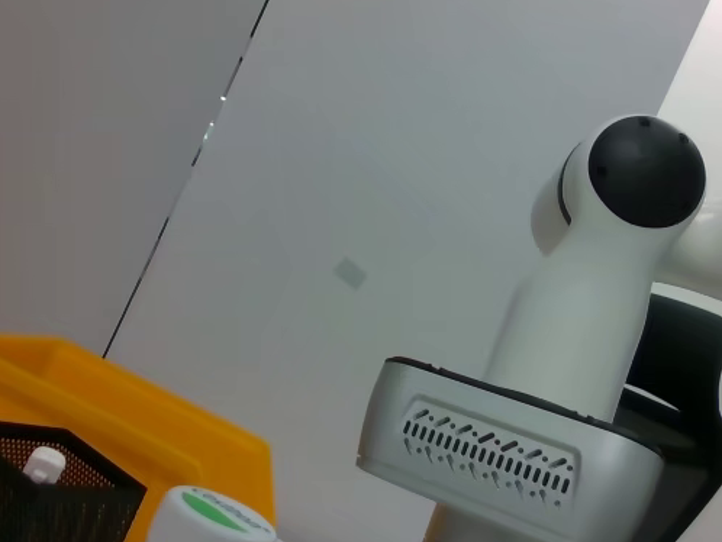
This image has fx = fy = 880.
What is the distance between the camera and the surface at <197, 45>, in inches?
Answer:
32.4
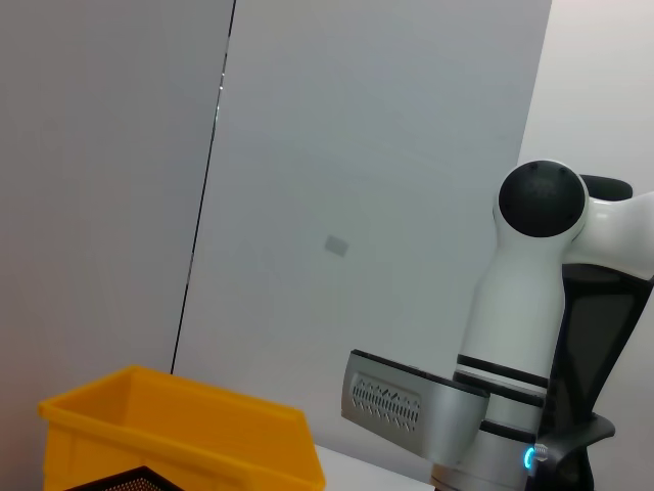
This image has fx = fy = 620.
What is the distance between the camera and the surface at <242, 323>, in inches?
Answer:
33.8
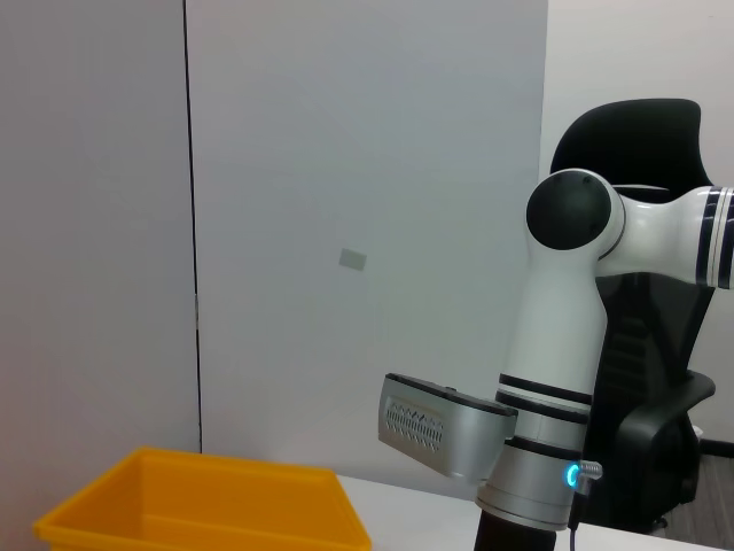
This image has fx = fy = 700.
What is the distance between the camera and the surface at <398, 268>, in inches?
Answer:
31.4
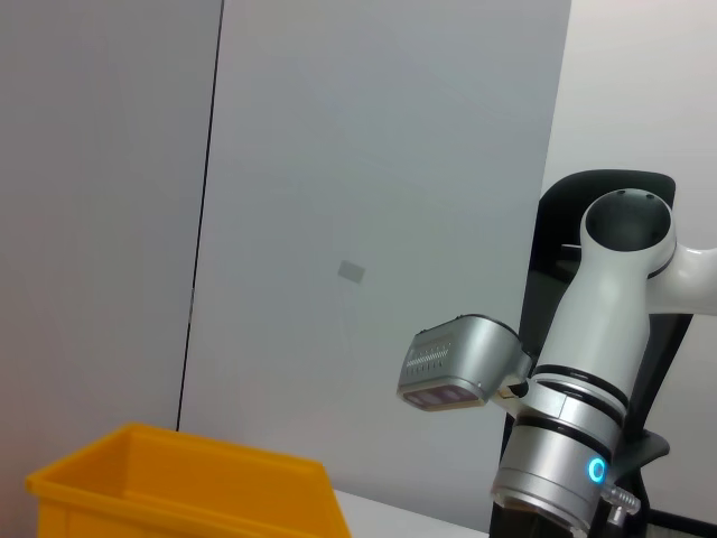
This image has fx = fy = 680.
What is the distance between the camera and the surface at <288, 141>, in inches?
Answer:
32.2
